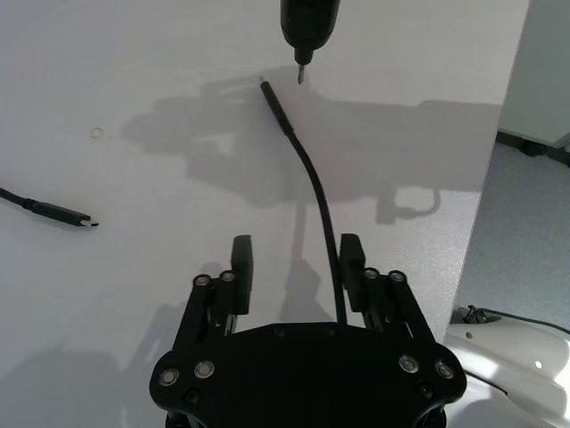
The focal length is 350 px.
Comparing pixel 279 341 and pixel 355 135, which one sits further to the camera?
pixel 355 135

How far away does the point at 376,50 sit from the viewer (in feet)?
0.823

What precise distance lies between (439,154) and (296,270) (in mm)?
122

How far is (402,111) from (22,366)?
276mm

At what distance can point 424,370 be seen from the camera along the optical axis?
0.098 meters

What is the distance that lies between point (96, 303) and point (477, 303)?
0.997 m

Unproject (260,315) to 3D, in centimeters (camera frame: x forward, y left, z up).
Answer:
(19.7, 1.3, -5.6)

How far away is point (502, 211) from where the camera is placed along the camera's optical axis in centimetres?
103.3

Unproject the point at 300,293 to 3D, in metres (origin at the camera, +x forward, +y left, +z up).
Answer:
(0.201, -0.009, -0.045)

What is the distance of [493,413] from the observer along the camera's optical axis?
1.766ft

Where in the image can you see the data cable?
[313, 184]

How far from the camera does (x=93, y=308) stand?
196mm

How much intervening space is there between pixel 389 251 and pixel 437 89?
0.125 m

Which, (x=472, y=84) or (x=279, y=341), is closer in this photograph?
(x=279, y=341)

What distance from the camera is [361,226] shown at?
21.3 cm

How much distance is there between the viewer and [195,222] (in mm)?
212

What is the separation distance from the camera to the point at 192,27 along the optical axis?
0.258 metres

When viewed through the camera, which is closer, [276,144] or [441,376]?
[441,376]

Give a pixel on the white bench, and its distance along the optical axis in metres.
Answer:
(134, 294), 0.199 metres
